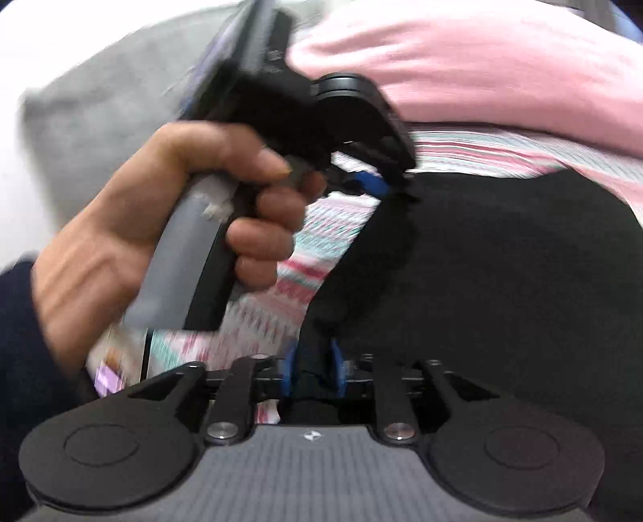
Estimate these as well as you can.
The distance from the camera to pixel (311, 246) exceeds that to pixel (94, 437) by 27.2cm.
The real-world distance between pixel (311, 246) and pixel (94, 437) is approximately 28.3cm.
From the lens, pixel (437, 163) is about 37.6cm away.
